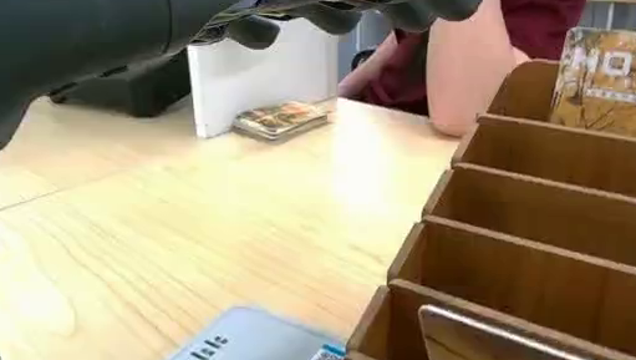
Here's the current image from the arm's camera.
Between the rack at [607, 238] and the surface at [517, 358], the distance is 3 inches.
Looking at the rack at [607, 238] and the surface at [517, 358], the one further back is the rack at [607, 238].
Seen from the camera, the surface at [591, 318] lies at a depth of 6 inches.
Measured from the camera, the closer of the surface at [595, 170] and the surface at [634, 232] is the surface at [634, 232].
The surface at [581, 40] is at a depth of 8 inches.
Along the camera's viewing axis, the surface at [553, 167] is 7 inches out.
